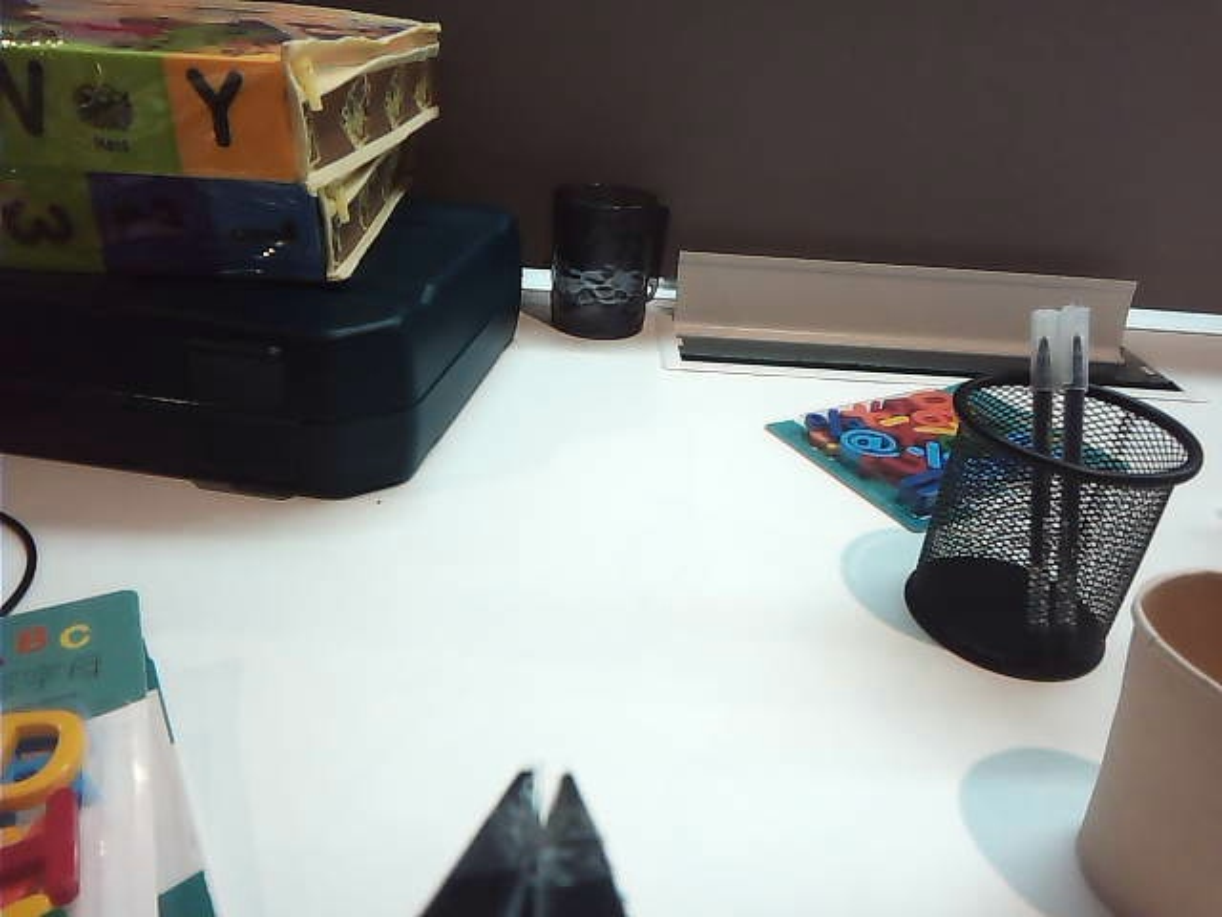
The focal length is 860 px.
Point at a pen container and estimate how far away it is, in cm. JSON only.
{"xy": [1051, 526], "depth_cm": 32.9}
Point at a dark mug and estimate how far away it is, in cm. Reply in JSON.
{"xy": [606, 260], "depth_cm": 62.7}
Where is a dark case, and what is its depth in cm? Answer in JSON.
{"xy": [249, 363], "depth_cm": 39.4}
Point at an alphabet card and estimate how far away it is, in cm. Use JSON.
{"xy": [877, 438], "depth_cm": 51.0}
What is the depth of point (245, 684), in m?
0.317
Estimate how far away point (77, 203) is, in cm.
40.3
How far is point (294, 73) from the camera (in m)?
0.367
